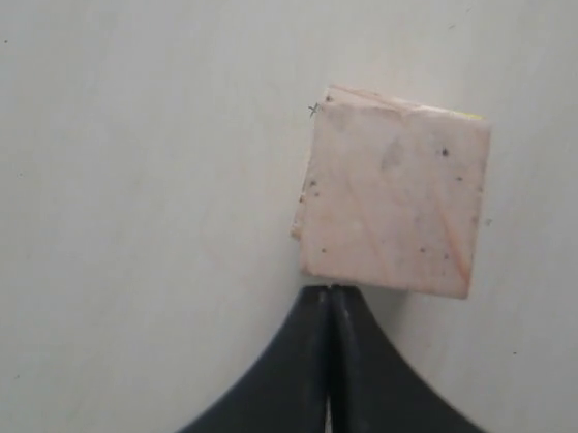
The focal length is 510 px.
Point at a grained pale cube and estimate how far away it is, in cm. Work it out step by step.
Position in the image: (387, 217)
Opposite edges: (305, 178), (480, 205)
Span in the image = √((480 − 305)² + (205 − 178)²) = 177 px
Physical span ≈ 3.9 cm
Depth = focal length × physical span ÷ span in the image = 510 × 3.9 ÷ 177 = 11.2 cm
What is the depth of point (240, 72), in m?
0.350
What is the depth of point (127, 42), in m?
0.358
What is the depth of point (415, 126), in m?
0.113
